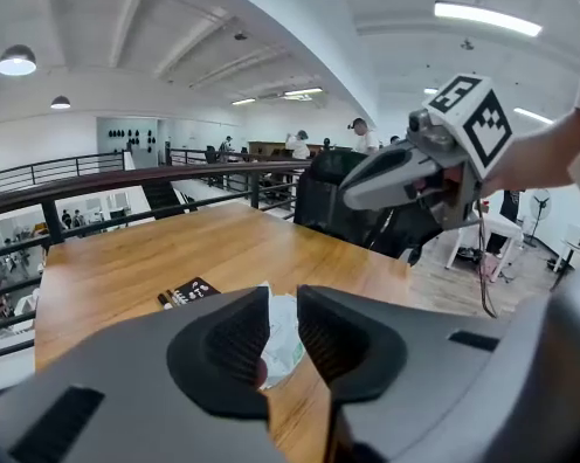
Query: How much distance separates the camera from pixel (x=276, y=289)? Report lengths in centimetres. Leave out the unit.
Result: 47.7
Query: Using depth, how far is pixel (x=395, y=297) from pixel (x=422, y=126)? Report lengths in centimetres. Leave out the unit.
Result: 48.8
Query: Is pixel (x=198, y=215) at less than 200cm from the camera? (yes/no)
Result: yes
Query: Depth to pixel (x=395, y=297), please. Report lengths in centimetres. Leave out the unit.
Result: 48.0
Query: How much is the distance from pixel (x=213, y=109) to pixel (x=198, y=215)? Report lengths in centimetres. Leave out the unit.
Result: 664.8
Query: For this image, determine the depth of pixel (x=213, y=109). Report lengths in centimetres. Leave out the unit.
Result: 520.5
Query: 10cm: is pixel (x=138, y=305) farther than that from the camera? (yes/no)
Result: yes
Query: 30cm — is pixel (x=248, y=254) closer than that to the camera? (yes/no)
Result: no
